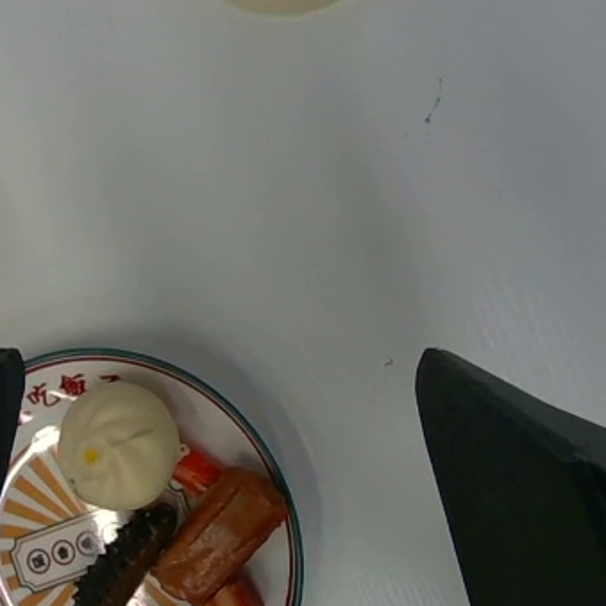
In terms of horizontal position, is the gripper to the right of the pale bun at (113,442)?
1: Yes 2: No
1: Yes
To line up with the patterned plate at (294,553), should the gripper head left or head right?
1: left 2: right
2: right
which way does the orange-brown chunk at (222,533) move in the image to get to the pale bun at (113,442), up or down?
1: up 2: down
1: up
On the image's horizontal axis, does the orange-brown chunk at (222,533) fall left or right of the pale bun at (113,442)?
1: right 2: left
1: right
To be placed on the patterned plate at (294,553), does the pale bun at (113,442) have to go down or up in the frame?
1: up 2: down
2: down
